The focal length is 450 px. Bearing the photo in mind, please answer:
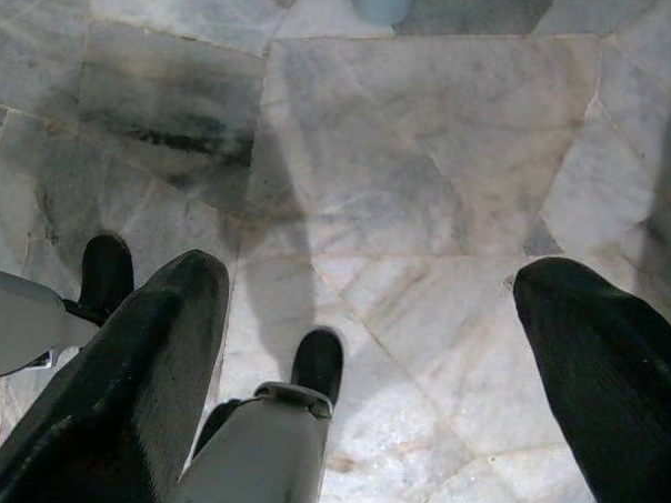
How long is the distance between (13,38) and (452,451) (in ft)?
2.851

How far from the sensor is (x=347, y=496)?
2.085ft

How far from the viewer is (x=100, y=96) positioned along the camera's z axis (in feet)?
2.134

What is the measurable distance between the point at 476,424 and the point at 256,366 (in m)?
0.316

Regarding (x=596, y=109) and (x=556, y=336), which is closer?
(x=556, y=336)

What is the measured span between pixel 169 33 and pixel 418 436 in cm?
67.8

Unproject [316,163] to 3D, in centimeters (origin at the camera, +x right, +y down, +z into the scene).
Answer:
(-2.8, -12.6, 64.1)

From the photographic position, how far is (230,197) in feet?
2.109

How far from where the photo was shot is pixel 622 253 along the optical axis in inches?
24.75

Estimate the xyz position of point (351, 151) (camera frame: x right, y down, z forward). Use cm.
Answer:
(2.3, -14.3, 64.0)

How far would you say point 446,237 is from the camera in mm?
635

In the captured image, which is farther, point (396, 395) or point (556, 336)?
point (396, 395)

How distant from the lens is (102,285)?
1.991 ft

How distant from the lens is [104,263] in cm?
61.8

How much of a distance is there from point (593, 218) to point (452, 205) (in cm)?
19.9

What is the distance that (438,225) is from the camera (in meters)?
0.636

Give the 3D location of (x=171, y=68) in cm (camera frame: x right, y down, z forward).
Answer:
(-23.9, -26.7, 64.8)

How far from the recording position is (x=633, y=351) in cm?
6.4

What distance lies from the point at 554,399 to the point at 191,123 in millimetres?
648

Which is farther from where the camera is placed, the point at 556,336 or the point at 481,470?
the point at 481,470

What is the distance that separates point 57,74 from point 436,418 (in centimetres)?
73.6
